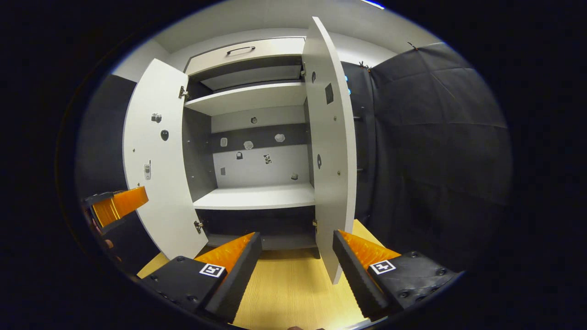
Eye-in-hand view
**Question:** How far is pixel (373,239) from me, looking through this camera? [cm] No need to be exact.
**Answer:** 61 cm

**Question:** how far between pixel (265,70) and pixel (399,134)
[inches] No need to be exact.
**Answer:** 35 in

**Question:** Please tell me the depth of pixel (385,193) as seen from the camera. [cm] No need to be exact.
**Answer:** 93 cm

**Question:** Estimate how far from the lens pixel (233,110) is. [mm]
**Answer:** 642 mm

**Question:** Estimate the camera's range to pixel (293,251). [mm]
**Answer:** 608 mm

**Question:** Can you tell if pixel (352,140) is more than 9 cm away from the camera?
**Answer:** yes

